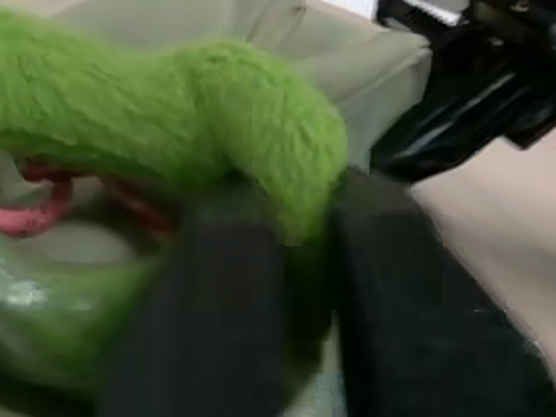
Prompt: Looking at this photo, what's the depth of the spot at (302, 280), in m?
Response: 0.087 metres from the camera.

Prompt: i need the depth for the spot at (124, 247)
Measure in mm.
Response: Roughly 104 millimetres.

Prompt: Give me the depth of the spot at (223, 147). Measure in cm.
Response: Approximately 9.5 centimetres.

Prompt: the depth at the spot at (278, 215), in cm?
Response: Around 8.7 centimetres.

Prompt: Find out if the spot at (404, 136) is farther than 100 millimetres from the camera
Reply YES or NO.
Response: YES

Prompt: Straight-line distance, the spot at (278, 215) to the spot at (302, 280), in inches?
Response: Looks like 0.3 inches.

